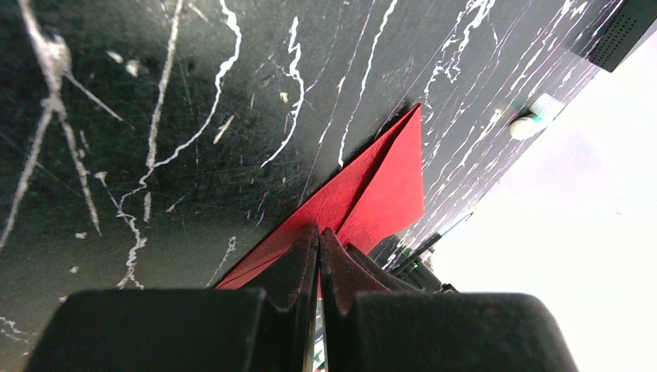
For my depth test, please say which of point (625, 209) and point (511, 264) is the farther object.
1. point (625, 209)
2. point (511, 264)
2
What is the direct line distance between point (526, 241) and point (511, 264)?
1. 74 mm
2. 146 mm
1
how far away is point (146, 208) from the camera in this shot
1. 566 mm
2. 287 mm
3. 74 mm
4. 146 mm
3
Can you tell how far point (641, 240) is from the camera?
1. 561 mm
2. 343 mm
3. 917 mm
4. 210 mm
1
